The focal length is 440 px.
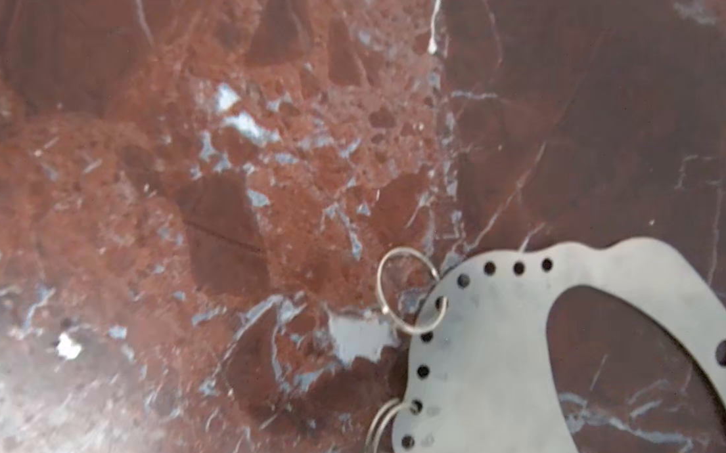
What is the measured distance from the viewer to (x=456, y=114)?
0.135 m

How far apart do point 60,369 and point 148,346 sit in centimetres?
2.2

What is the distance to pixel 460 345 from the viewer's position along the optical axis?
131mm

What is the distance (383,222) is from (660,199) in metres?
0.092

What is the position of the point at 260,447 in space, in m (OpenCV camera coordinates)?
(-0.030, 0.059, 0.119)

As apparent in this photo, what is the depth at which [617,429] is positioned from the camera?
150 mm

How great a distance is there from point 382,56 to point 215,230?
0.211ft

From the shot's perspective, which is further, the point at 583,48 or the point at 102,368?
the point at 583,48

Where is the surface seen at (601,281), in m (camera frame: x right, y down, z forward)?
(0.074, 0.017, 0.147)

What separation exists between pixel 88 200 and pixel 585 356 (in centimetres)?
15.3

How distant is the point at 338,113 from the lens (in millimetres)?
125

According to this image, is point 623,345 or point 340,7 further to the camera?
point 623,345

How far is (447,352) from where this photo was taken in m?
0.129

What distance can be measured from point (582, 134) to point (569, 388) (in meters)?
0.075

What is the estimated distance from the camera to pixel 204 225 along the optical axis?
0.116 m

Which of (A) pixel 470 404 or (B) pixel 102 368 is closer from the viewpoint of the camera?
(B) pixel 102 368

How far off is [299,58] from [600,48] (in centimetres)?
9.1

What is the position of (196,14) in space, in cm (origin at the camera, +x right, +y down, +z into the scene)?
(-4.3, -5.0, 11.6)

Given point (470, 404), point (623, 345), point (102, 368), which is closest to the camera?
point (102, 368)

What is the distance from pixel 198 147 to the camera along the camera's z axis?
116 millimetres

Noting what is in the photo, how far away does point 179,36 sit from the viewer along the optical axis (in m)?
0.115

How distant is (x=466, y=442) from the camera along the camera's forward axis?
13.0 centimetres

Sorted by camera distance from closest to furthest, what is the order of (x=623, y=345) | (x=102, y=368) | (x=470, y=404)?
(x=102, y=368) → (x=470, y=404) → (x=623, y=345)
